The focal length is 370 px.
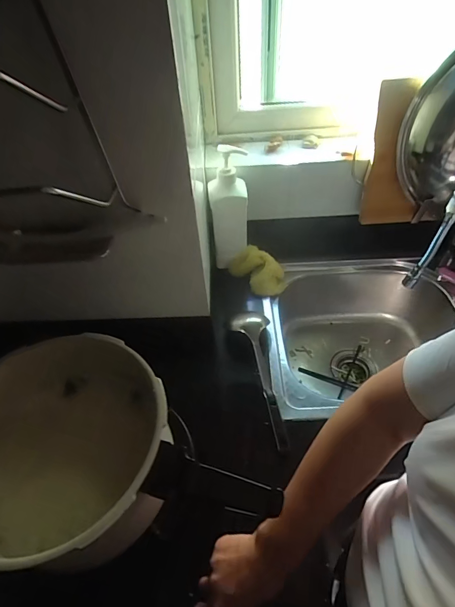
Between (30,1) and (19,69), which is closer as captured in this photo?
(30,1)

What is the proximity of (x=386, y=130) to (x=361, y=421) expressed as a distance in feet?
1.828

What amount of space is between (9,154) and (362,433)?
525mm

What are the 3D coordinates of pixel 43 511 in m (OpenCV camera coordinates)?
(-0.221, 0.249, 0.442)

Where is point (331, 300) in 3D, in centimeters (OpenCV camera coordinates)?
(27.1, -0.7, 95.6)

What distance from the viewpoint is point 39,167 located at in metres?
0.464

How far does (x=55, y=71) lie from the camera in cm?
36.0

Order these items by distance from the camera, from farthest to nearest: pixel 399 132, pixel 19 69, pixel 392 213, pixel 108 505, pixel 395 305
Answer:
1. pixel 395 305
2. pixel 392 213
3. pixel 399 132
4. pixel 108 505
5. pixel 19 69

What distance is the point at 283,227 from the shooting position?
909 mm

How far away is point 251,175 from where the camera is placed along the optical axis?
77.6cm

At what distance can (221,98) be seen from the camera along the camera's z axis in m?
0.782

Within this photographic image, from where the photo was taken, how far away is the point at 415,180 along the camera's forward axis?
0.800m

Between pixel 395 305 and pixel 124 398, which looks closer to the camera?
pixel 124 398

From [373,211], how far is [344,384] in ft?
1.333

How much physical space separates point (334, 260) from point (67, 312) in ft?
1.975

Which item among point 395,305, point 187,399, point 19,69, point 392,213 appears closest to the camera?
point 19,69

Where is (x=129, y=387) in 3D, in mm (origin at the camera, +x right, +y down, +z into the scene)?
(-139, 119, 521)

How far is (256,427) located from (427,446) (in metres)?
0.366

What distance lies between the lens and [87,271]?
58.1 centimetres

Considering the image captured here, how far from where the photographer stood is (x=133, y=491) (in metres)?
0.368

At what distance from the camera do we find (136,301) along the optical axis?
2.115 feet

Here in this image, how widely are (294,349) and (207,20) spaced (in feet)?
2.392

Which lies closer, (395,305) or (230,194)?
(230,194)
